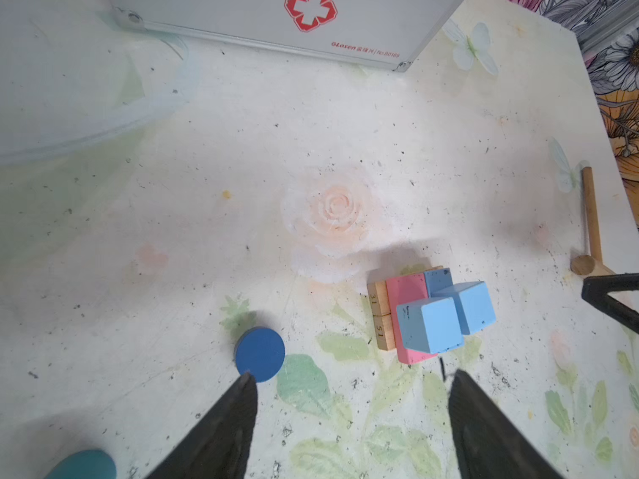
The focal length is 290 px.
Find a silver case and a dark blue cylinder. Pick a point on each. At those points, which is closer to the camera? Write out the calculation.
Silver case: at (266, 15), depth ≈ 21.3 cm
Dark blue cylinder: at (260, 354), depth ≈ 17.9 cm
Compare the depths: 17.9 < 21.3
Closer to the camera: dark blue cylinder
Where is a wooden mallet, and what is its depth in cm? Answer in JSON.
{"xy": [589, 221], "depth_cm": 41.1}
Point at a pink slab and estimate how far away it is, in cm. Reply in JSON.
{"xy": [407, 292], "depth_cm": 22.0}
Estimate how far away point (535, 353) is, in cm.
31.4
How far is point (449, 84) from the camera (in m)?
0.348
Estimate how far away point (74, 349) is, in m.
0.154
